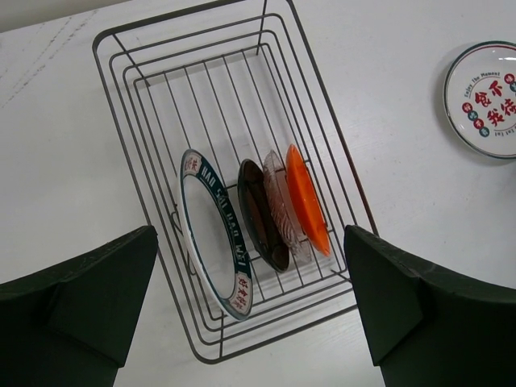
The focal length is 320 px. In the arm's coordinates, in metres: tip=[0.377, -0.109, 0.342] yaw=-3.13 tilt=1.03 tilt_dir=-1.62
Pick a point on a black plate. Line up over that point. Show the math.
Black plate: pixel (259, 221)
Spot straight below the gripper: (236, 238)
Error right in the picture ≈ 0.023 m
Error up in the picture ≈ 0.018 m
Picture right, in the arm's axes = (cos(yaw), sin(yaw)) = (cos(-3.13), sin(-3.13)) = (-1.000, -0.012)
Picture up, in the arm's axes = (-sin(yaw), cos(yaw)) = (0.012, -1.000)
Move = error right × picture right + error up × picture up = 0.023 × (-1.000, -0.012) + 0.018 × (0.012, -1.000) = (-0.023, -0.018) m
Goal = tip + move = (0.377, -0.109) + (-0.023, -0.018) = (0.354, -0.127) m
Length of the move = √((-0.023)² + (-0.018)²) = 0.029 m
Lined up already (within 0.02 m)? 0.029 ≥ 0.02, so no
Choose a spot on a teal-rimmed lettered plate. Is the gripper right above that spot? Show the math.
Teal-rimmed lettered plate: pixel (212, 233)
Spot straight below the gripper: (236, 238)
Error right in the picture ≈ -0.035 m
Error up in the picture ≈ 0.007 m
Picture right, in the arm's axes = (cos(yaw), sin(yaw)) = (cos(-3.13), sin(-3.13)) = (-1.000, -0.012)
Picture up, in the arm's axes = (-sin(yaw), cos(yaw)) = (0.012, -1.000)
Move = error right × picture right + error up × picture up = -0.035 × (-1.000, -0.012) + 0.007 × (0.012, -1.000) = (0.035, -0.007) m
Goal = tip + move = (0.377, -0.109) + (0.035, -0.007) = (0.412, -0.116) m
Length of the move = √(0.035² + (-0.007)²) = 0.036 m
Lined up (within 0.02 m)? 0.036 ≥ 0.02, so no
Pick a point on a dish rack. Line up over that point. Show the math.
Dish rack: pixel (218, 78)
Spot straight below the gripper: (236, 238)
Error right in the picture ≈ -0.029 m
Error up in the picture ≈ 0.244 m
Picture right, in the arm's axes = (cos(yaw), sin(yaw)) = (cos(-3.13), sin(-3.13)) = (-1.000, -0.012)
Picture up, in the arm's axes = (-sin(yaw), cos(yaw)) = (0.012, -1.000)
Move = error right × picture right + error up × picture up = -0.029 × (-1.000, -0.012) + 0.244 × (0.012, -1.000) = (0.032, -0.244) m
Goal = tip + move = (0.377, -0.109) + (0.032, -0.244) = (0.409, -0.353) m
Length of the move = √(0.032² + (-0.244)²) = 0.246 m
Lined up already (within 0.02 m)? 0.246 ≥ 0.02, so no
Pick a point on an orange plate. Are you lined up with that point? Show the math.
Orange plate: pixel (301, 189)
Spot straight below the gripper: (236, 238)
Error right in the picture ≈ 0.072 m
Error up in the picture ≈ 0.052 m
Picture right, in the arm's axes = (cos(yaw), sin(yaw)) = (cos(-3.13), sin(-3.13)) = (-1.000, -0.012)
Picture up, in the arm's axes = (-sin(yaw), cos(yaw)) = (0.012, -1.000)
Move = error right × picture right + error up × picture up = 0.072 × (-1.000, -0.012) + 0.052 × (0.012, -1.000) = (-0.071, -0.053) m
Goal = tip + move = (0.377, -0.109) + (-0.071, -0.053) = (0.306, -0.162) m
Length of the move = √((-0.071)² + (-0.053)²) = 0.089 m
Lined up (within 0.02 m)? 0.089 ≥ 0.02, so no
